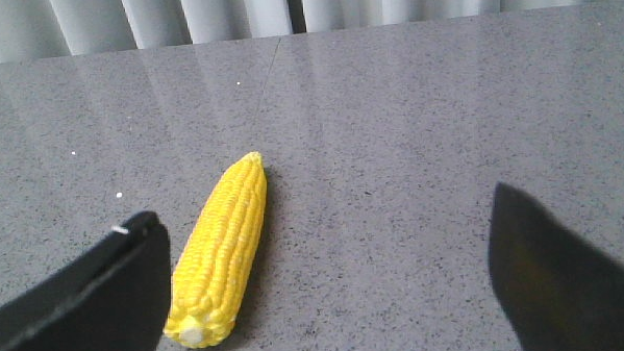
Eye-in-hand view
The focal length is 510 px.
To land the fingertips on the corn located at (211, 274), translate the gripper 7.4 cm left, 14.3 cm down and 16.7 cm forward.
